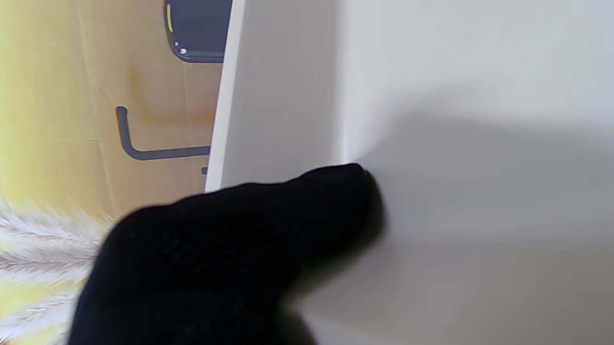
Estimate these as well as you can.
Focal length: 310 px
Range to the spot at (32, 25)? Use millimeters.
300 millimetres.
Range to the spot at (129, 55)? Use millimeters.
336 millimetres.
Range to the spot at (128, 162)? Use millimeters.
374 millimetres.
Range to the spot at (91, 119)? Use millimeters.
344 millimetres.
Range to the spot at (199, 182)? Use millimeters.
413 millimetres.
